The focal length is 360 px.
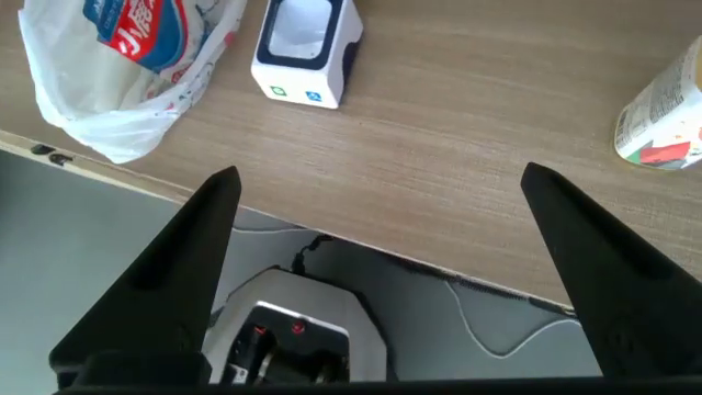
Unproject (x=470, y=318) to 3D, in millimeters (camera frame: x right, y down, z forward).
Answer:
(331, 337, 993)

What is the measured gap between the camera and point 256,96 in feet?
1.479

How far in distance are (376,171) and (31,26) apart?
379mm

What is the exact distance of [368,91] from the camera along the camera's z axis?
41.7cm

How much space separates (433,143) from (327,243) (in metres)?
0.801

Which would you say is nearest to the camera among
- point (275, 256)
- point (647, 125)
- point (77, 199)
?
point (647, 125)

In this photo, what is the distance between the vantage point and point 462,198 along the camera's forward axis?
361 mm

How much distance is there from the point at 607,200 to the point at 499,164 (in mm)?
100

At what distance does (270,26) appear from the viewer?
390 millimetres

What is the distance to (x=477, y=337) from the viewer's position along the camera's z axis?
97.8 cm

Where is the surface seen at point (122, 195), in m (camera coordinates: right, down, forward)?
(-0.873, -0.004, 1.377)

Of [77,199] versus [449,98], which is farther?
[77,199]

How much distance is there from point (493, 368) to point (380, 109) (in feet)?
2.768

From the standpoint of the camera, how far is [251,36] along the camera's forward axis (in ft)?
1.571

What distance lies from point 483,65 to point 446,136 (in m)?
0.093

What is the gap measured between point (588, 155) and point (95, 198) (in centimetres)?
162.7

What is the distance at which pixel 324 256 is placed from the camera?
3.700 feet

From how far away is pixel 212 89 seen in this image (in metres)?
0.468

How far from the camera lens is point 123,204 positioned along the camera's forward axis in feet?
4.470

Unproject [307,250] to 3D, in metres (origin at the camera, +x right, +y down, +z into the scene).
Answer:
(-0.133, 0.169, 1.133)

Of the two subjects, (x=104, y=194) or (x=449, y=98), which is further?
(x=104, y=194)

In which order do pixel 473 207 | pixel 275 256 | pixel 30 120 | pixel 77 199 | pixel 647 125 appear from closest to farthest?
pixel 647 125 < pixel 473 207 < pixel 30 120 < pixel 275 256 < pixel 77 199

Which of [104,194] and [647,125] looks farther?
[104,194]
